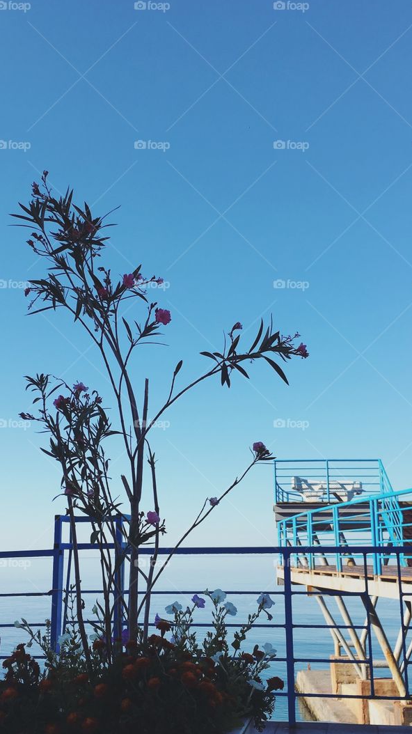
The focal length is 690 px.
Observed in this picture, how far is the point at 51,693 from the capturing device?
2.22 m

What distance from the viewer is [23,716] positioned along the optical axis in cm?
213

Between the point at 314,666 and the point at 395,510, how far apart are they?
27374mm

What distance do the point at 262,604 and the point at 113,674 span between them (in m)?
0.77

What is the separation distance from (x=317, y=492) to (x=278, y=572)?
2.15m

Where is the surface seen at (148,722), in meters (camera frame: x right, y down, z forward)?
(-0.17, 1.06, 2.04)

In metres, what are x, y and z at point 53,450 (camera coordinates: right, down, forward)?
(-0.59, 0.32, 2.65)

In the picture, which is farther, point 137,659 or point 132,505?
point 132,505

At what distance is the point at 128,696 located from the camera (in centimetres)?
211

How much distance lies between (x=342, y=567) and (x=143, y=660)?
31.7 feet

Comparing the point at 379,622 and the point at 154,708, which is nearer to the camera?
the point at 154,708

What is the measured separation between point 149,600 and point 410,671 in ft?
98.0

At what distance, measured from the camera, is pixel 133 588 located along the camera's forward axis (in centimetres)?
261

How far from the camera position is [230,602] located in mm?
2746

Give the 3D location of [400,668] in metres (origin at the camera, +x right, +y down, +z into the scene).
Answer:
(2.65, 4.11, 9.38)

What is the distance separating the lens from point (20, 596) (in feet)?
14.7

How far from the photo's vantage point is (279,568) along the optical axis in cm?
1611

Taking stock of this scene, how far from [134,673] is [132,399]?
1.03 metres

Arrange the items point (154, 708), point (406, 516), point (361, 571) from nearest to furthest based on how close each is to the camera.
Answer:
point (154, 708)
point (361, 571)
point (406, 516)

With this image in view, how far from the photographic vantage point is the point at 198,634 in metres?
3.13

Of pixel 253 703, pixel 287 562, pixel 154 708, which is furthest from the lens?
pixel 287 562

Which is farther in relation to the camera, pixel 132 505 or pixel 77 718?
pixel 132 505

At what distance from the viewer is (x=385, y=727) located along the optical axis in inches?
166
